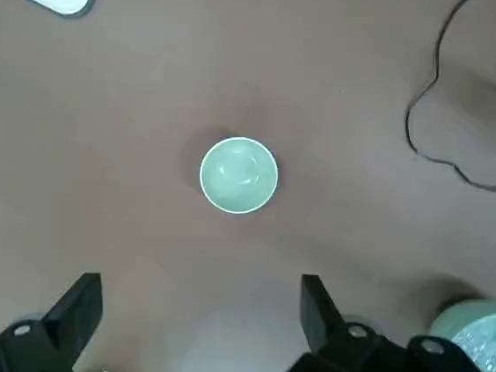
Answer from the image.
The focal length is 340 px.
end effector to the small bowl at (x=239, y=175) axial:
41.4cm
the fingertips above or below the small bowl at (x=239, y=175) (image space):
below
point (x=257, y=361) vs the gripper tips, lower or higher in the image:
lower
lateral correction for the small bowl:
3.1cm to the right
